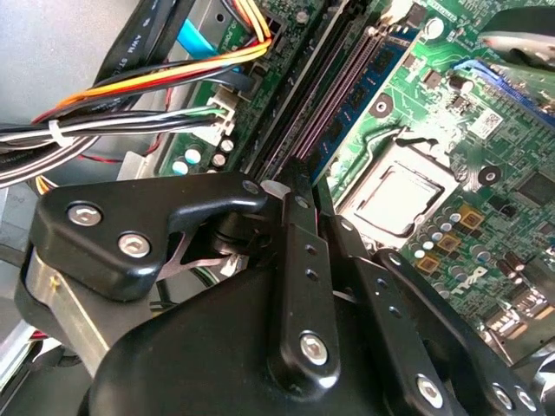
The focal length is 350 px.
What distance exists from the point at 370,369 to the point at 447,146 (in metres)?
0.138

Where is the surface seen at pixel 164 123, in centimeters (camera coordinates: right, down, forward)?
(-4.1, -3.0, 12.5)

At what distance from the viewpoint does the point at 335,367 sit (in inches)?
2.54

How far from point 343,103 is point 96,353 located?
13.8cm

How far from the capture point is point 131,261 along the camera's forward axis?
69 millimetres

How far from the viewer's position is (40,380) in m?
0.202

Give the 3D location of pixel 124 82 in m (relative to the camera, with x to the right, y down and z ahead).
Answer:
(-0.050, -0.040, 0.111)

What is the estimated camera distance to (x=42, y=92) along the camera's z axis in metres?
0.177

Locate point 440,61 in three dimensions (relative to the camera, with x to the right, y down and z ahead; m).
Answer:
(0.075, -0.066, 0.156)

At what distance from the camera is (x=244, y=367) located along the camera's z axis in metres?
0.064

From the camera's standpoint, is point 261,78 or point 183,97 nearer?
point 261,78

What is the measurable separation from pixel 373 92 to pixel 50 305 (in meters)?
0.132

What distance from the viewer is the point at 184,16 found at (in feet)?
0.352

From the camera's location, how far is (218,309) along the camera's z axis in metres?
0.072

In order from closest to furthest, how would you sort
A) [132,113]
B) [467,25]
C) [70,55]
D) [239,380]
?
[239,380] < [132,113] < [467,25] < [70,55]

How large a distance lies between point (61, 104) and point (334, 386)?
0.120 m

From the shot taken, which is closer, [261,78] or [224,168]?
[261,78]

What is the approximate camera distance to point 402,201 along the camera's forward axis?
0.187 m

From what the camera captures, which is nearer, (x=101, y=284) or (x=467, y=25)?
(x=101, y=284)

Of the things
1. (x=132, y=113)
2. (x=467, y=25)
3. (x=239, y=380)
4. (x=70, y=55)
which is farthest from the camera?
(x=70, y=55)

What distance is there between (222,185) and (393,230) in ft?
0.398

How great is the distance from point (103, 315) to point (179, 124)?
0.081 metres

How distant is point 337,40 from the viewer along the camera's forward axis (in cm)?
14.4
